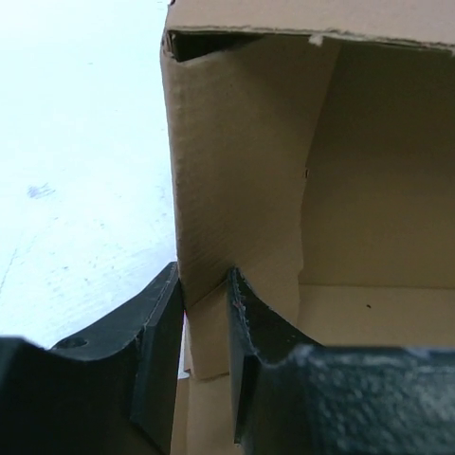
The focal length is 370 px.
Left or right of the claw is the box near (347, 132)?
Right.
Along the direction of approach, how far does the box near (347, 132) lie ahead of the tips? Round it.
Roughly 0.05 m.
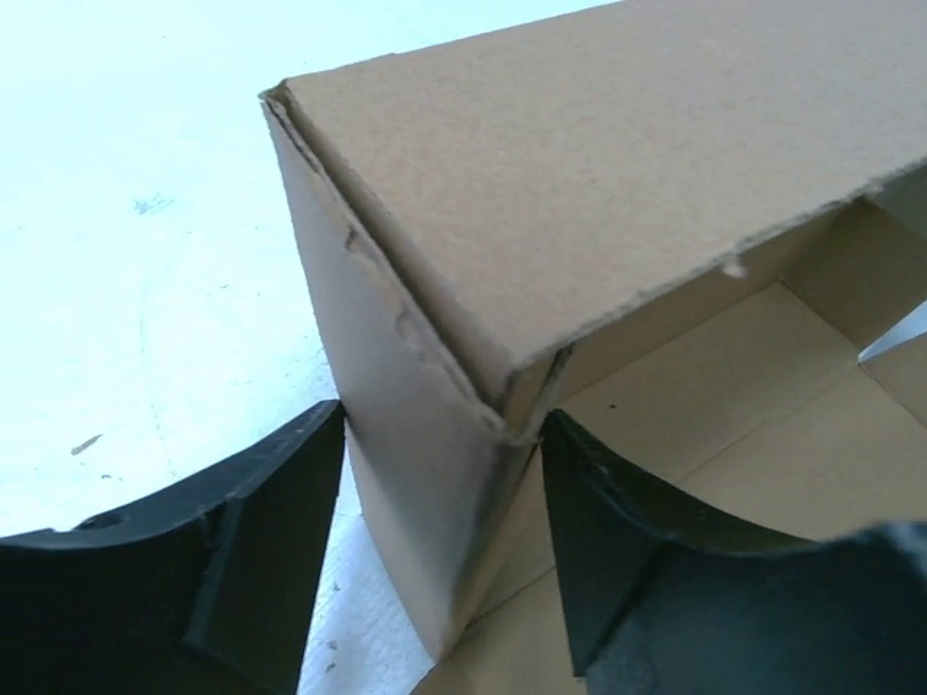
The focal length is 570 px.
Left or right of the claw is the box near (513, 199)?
Right.
